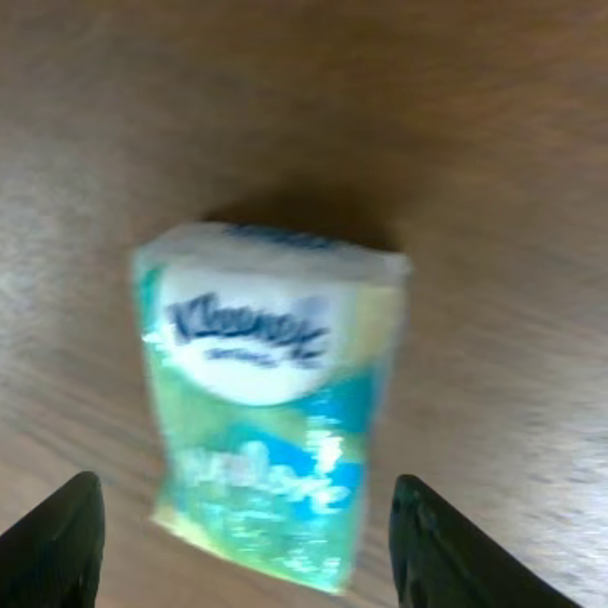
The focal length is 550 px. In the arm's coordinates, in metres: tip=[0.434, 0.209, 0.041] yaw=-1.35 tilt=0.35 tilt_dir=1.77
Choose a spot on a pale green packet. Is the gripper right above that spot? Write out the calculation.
Pale green packet: pixel (272, 304)
Spot straight below the gripper: (266, 455)
Error right in the picture ≈ 0.000 m
Error up in the picture ≈ 0.032 m
Picture right, in the arm's axes = (cos(yaw), sin(yaw)) = (cos(-1.35), sin(-1.35)) = (0.219, -0.976)
Picture up, in the arm's axes = (-sin(yaw), cos(yaw)) = (0.976, 0.219)
Move = error right * picture right + error up * picture up = 0.000 * (0.219, -0.976) + 0.032 * (0.976, 0.219) = (0.031, 0.007) m
Goal = tip + move = (0.434, 0.209) + (0.031, 0.007) = (0.465, 0.216) m
Distance to move = sqrt(0.031^2 + 0.007^2) = 0.032 m
Lined up (within 0.02 m)? 0.032 >= 0.02, so no
